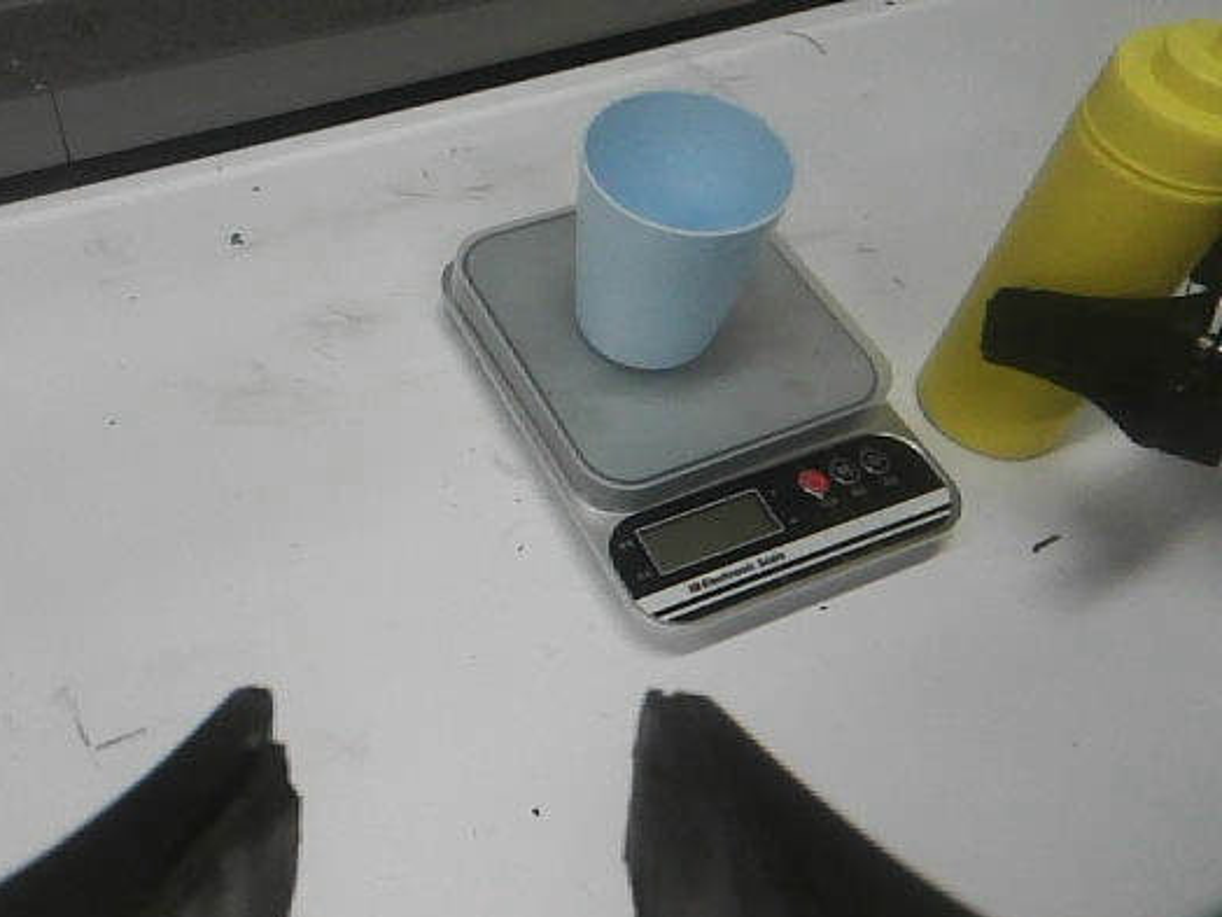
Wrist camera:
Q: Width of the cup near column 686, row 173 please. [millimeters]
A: about 67 mm
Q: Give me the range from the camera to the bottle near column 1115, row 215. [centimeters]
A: about 38.5 cm
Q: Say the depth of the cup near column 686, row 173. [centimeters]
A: about 43.2 cm
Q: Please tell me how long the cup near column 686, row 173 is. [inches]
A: about 3.9 in
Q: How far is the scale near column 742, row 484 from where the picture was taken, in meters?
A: about 0.442 m
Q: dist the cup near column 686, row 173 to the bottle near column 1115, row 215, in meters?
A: about 0.145 m
